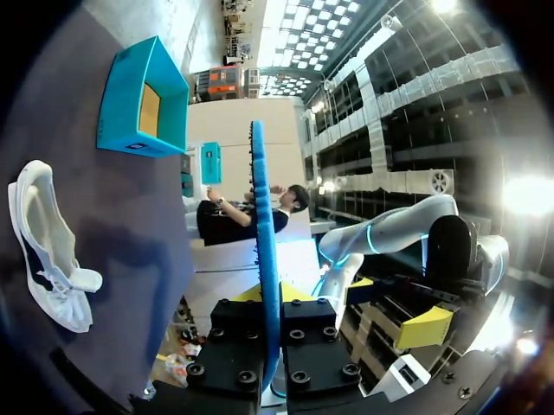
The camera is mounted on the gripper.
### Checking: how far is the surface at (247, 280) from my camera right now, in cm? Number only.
224.6

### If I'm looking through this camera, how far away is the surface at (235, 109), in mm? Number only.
2289

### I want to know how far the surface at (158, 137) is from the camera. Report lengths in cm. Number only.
59.2

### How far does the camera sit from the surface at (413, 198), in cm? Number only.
332.6

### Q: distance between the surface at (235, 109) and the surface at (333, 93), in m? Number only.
4.808

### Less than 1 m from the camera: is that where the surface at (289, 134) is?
no

